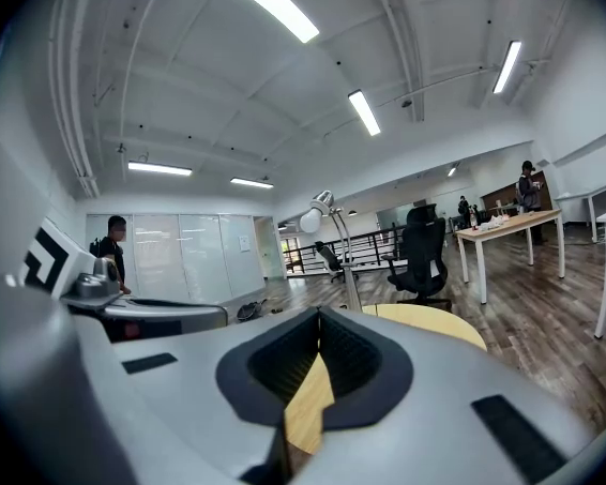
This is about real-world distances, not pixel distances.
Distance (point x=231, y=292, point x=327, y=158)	4.8 m
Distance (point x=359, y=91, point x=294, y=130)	2.2 m
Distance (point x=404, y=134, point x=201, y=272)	6.2 m
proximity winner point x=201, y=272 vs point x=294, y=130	point x=294, y=130
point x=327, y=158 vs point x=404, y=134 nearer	point x=404, y=134
